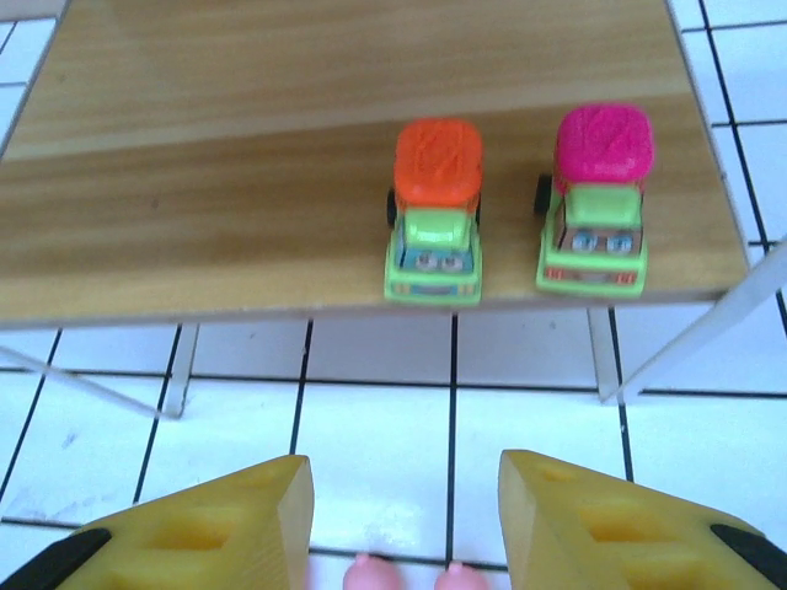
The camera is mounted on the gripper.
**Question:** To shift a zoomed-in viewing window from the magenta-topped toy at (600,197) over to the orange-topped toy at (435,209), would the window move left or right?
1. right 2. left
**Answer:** 2. left

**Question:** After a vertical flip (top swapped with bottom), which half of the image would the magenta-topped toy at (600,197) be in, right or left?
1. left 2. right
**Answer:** 2. right

